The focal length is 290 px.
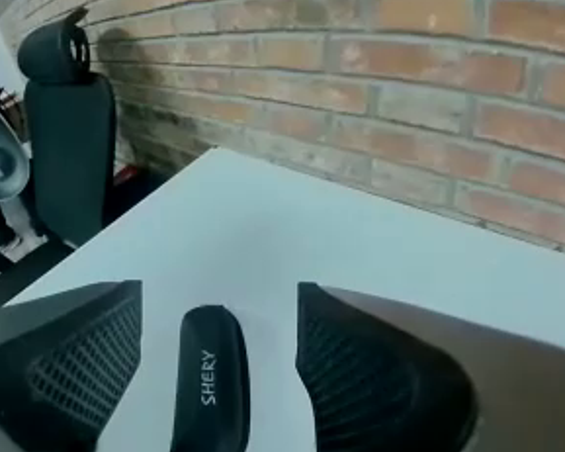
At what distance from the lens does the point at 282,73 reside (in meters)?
0.408

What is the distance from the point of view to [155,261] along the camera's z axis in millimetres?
426

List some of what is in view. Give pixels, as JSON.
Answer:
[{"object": "glasses case", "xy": [208, 386]}]

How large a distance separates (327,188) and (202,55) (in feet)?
1.087

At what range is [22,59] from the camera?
1.666ft

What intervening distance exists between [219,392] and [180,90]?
0.563m

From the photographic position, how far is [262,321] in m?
0.361

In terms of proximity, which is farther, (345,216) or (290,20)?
(345,216)

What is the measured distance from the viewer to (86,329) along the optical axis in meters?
0.064

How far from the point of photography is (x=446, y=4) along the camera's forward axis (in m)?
0.243

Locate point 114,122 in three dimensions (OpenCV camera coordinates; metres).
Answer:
(-0.323, -0.190, 0.483)

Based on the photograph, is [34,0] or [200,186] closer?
[200,186]

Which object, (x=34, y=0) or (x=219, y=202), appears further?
(x=34, y=0)

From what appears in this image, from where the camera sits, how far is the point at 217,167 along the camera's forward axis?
57.2 cm

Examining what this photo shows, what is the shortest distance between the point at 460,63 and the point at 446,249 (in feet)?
0.776

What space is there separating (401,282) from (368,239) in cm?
7.6

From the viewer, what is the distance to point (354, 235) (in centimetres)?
43.6

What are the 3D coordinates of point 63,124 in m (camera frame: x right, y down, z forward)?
(-0.525, -0.223, 0.557)
